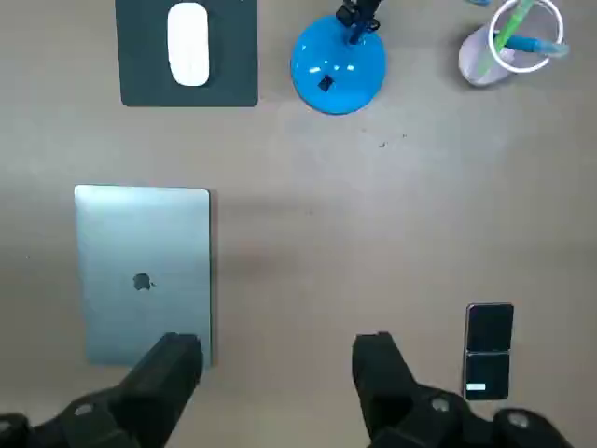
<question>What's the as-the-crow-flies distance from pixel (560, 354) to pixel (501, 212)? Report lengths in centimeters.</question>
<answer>26.7 cm</answer>
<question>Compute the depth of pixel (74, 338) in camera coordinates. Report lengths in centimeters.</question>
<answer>60.5 cm</answer>
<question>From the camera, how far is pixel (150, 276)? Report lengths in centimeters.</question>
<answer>58.1 cm</answer>
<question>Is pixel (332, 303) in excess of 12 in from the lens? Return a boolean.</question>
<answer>True</answer>
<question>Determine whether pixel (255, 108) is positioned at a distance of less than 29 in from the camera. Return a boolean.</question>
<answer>True</answer>
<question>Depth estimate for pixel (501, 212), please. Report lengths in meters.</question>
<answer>0.565 m</answer>
